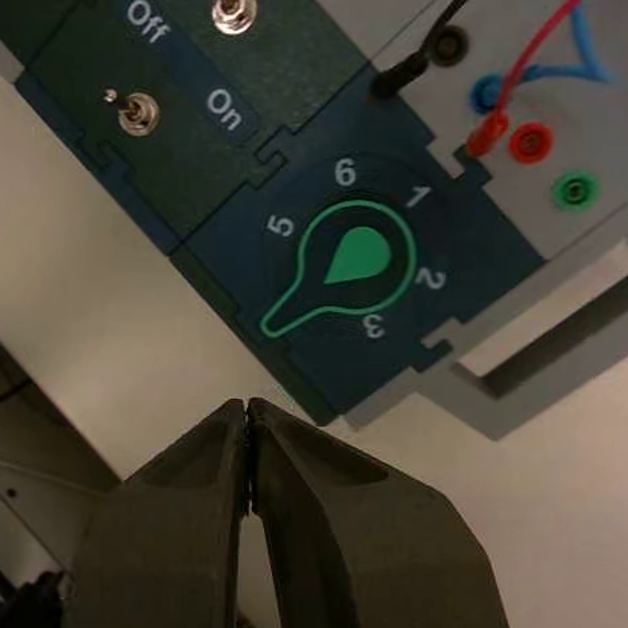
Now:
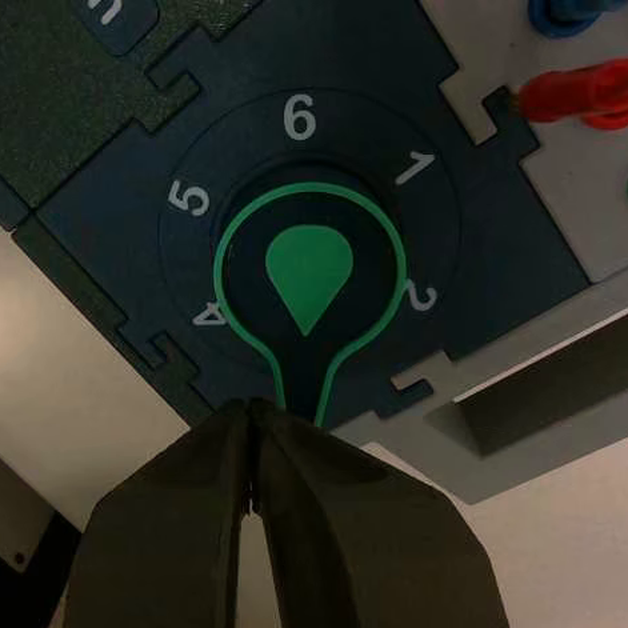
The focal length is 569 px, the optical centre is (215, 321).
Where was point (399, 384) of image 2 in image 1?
[427, 344]
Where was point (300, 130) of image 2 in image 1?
[346, 179]
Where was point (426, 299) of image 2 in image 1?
[437, 280]
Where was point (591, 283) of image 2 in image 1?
[544, 261]
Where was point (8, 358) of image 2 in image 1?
[135, 388]
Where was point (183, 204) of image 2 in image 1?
[277, 229]
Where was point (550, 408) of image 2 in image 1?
[541, 361]
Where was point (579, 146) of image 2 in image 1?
[516, 174]
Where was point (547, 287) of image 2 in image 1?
[516, 265]
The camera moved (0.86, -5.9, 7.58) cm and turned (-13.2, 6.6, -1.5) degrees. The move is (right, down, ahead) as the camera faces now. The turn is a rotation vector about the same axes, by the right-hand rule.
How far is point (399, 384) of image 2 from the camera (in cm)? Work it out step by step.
Match in image 1: (427, 344)
Lens distortion: small
Without the rotation = (427, 344) rotated by (13.2, -6.6, 1.5) degrees = (359, 218)
Parallax in y = 218 - 384 = -166 px
Pixels from centre = 218 - 321 = -103 px
Depth = (focal length * move down - pixels from centre * move ahead) / parallax = (569 * (-5.9) - (-103) * 7.58) / (-166) = (-3357.1 - (-780.74)) / (-166) = -2576.36 / (-166) = 15.5 cm
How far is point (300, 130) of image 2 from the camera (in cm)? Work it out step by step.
Match in image 1: (346, 179)
Lens distortion: small
Without the rotation = (346, 179) rotated by (13.2, -6.6, 1.5) degrees = (292, 36)
Parallax in y = 36 - 130 = -94 px
Pixels from centre = 36 - 321 = -285 px
Depth = (focal length * move down - pixels from centre * move ahead) / parallax = (569 * (-5.9) - (-285) * 7.58) / (-94) = (-3357.1 - (-2160.3)) / (-94) = -1196.8 / (-94) = 12.7 cm
